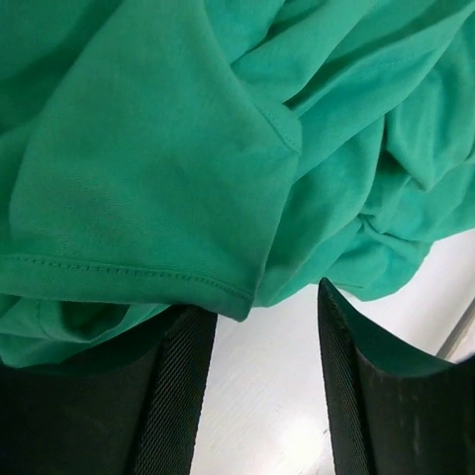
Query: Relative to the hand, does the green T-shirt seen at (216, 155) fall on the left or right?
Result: Looks like left.
